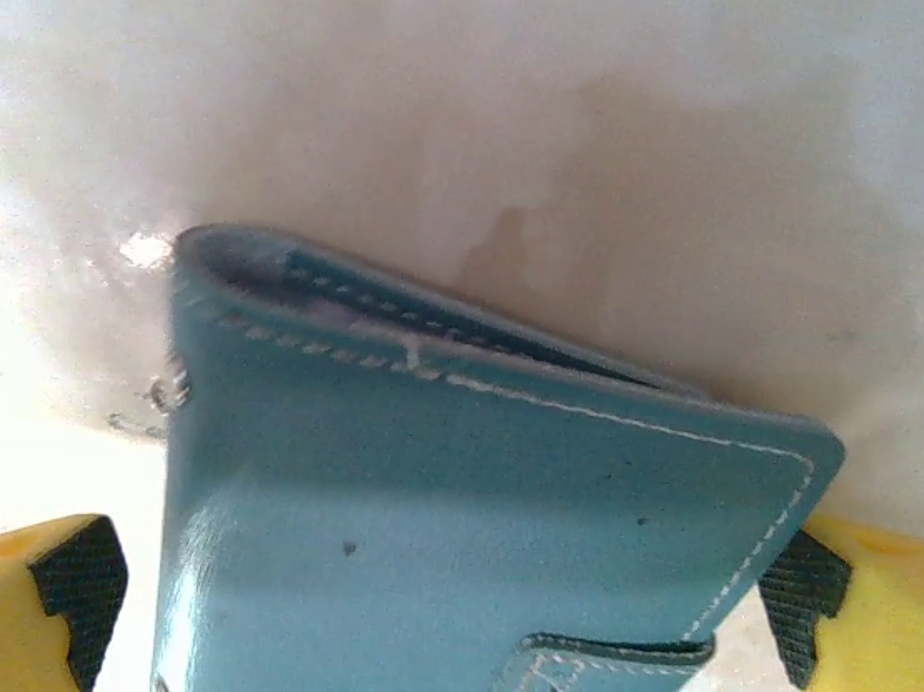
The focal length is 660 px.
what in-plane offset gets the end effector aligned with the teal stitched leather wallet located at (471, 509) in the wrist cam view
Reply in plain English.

0.3 centimeters to the right and 1.5 centimeters up, then it's aligned.

